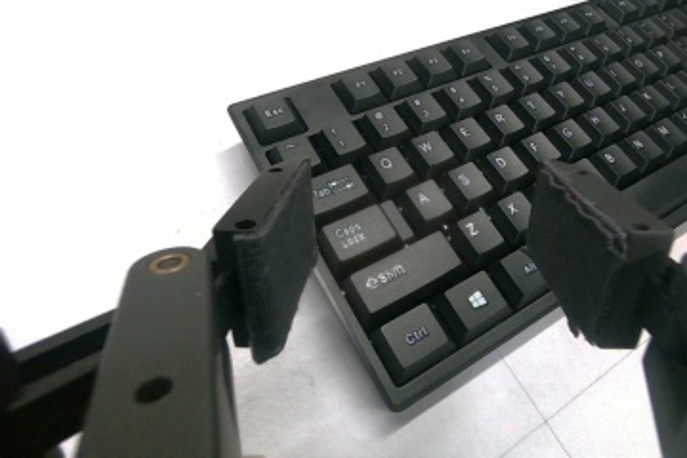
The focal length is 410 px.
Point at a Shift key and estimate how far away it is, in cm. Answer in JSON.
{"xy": [411, 275], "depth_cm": 13.4}
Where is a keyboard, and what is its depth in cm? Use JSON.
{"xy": [638, 90], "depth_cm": 19.9}
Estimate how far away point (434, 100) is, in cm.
17.3
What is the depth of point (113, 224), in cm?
14.7
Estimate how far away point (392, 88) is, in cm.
17.4
